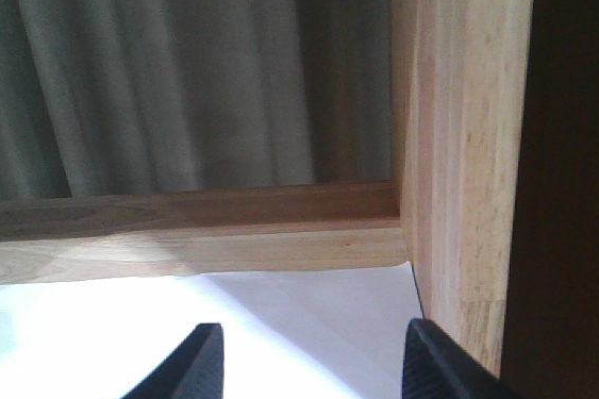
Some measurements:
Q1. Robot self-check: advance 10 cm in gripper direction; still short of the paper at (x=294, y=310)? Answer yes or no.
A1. yes

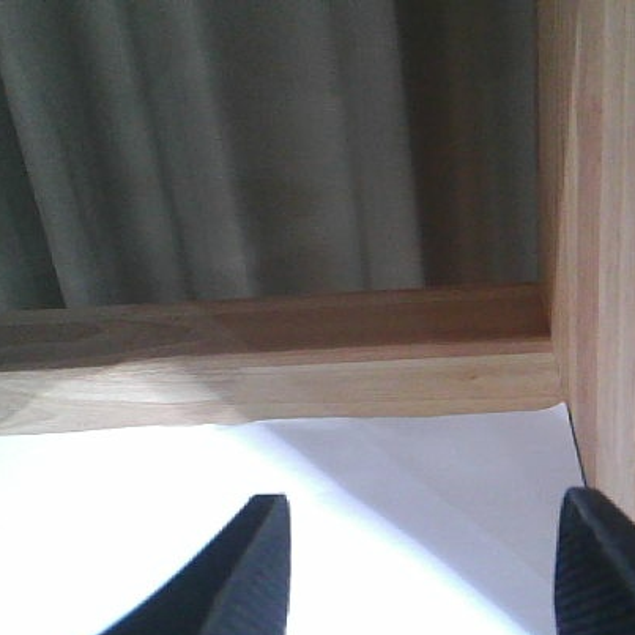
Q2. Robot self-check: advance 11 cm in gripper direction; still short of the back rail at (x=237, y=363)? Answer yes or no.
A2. yes

